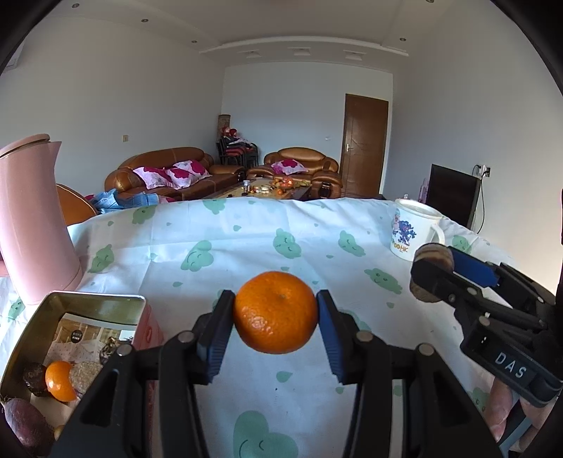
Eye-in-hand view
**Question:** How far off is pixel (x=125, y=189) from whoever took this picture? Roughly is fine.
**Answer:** The depth is 187 cm.

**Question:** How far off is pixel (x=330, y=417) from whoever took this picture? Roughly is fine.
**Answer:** The depth is 12 cm.

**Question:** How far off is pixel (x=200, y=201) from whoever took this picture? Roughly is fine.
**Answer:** The depth is 37 cm.

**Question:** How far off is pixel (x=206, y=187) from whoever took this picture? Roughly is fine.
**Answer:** The depth is 254 cm.

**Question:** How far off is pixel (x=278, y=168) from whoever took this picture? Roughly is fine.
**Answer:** The depth is 338 cm.

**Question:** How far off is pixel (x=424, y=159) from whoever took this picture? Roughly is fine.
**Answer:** The depth is 222 cm.

